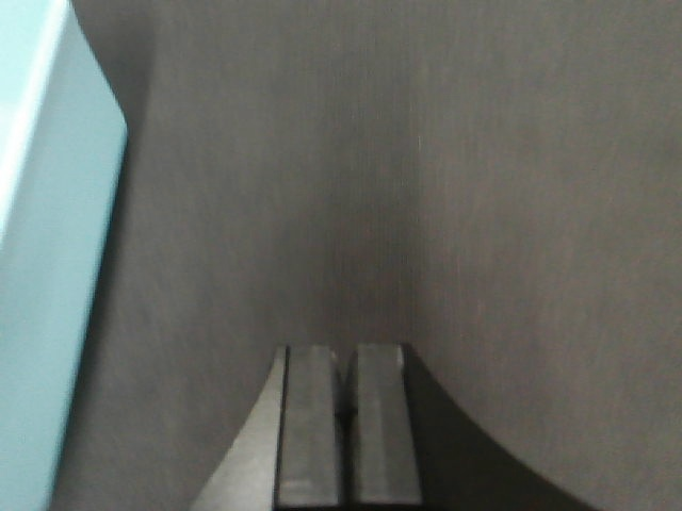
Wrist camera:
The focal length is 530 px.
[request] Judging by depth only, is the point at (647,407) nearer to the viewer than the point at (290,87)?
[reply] yes
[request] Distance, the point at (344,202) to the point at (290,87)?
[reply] Just about 84 millimetres.
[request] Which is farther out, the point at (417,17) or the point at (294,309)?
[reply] I'd go with the point at (417,17).
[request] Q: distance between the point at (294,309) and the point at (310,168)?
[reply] Roughly 84 millimetres.
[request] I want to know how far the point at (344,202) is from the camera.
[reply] Its depth is about 301 millimetres.
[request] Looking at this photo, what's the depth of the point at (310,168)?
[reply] I'd estimate 309 millimetres.
